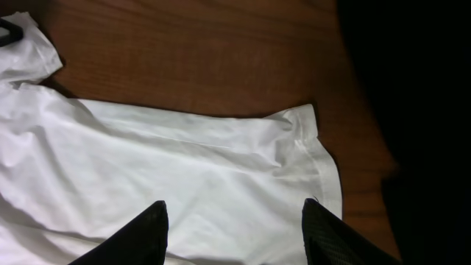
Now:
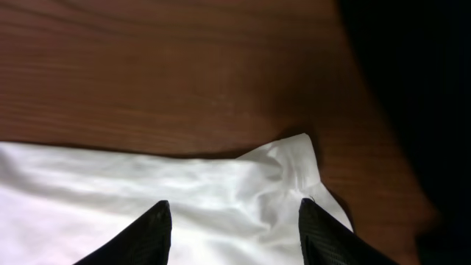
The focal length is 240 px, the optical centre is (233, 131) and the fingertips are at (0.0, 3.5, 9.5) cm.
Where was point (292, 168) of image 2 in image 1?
[299, 125]
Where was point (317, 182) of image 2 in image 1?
[316, 136]
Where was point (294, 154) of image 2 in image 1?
[301, 116]
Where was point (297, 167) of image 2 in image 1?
[303, 125]
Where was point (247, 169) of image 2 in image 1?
[268, 125]
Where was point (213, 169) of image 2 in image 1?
[243, 125]
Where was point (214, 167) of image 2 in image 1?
[244, 123]
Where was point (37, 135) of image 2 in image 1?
[115, 95]
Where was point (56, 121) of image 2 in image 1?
[129, 86]
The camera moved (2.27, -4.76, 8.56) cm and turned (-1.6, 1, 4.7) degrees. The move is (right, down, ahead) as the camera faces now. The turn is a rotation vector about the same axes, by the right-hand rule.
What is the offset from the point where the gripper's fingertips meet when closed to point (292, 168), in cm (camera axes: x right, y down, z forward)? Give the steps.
In image 1: (299, 125)
Lens distortion: small
With the camera's turn undone = (299, 125) rotated by (1.6, -1, -4.7) degrees = (294, 113)
Shift in y = 113 - 168 = -55 px
Pixels from centre = 113 - 131 = -18 px
Depth = (focal length * move down - pixels from centre * move ahead) / shift = (240 * (-4.76) - (-18) * 8.56) / (-55) = (-1142.4 - (-154.08)) / (-55) = -988.32 / (-55) = 18.0 cm
Right of the camera = (x - centre x) * depth / focal length = (292 - 233) * 18.0 / 240 = 4.4 cm
Down from the camera = (y - centre y) * depth / focal length = (168 - 131) * 18.0 / 240 = 2.8 cm
From the fingertips = (right, down, depth) - fingertips = (4.4, 2.8, 18.0) - (0.0, 3.5, 9.5) = (4.4, -0.7, 8.5) cm
Is that point where the fingertips would close? no
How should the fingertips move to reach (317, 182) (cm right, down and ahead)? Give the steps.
In image 1: (316, 136)
Lens distortion: small
With the camera's turn undone = (316, 136) rotated by (1.6, -1, -4.7) degrees = (311, 123)
Shift in y = 123 - 182 = -59 px
Pixels from centre = 123 - 131 = -8 px
Depth = (focal length * move down - pixels from centre * move ahead) / shift = (240 * (-4.76) - (-8) * 8.56) / (-59) = (-1142.4 - (-68.48)) / (-59) = -1073.92 / (-59) = 18.2 cm
Right of the camera = (x - centre x) * depth / focal length = (317 - 233) * 18.2 / 240 = 6.4 cm
Down from the camera = (y - centre y) * depth / focal length = (182 - 131) * 18.2 / 240 = 3.9 cm
From the fingertips = (right, down, depth) - fingertips = (6.4, 3.9, 18.2) - (0.0, 3.5, 9.5) = (6.4, 0.4, 8.7) cm
Is that point where the fingertips would close? no
